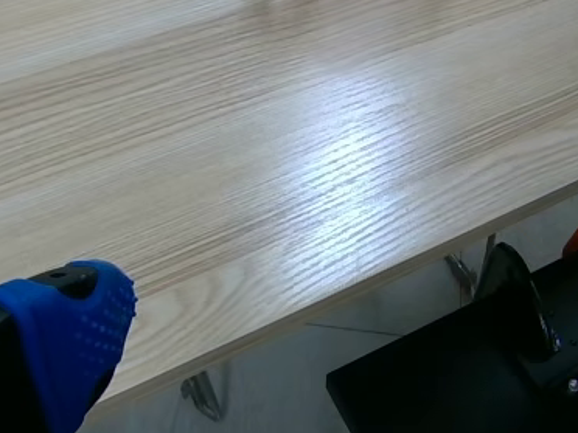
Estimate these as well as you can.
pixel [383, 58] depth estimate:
36.2 cm
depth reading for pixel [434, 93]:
34.6 cm
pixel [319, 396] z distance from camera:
96.6 cm
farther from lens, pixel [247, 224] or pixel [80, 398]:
pixel [247, 224]
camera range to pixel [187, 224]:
30.1 cm
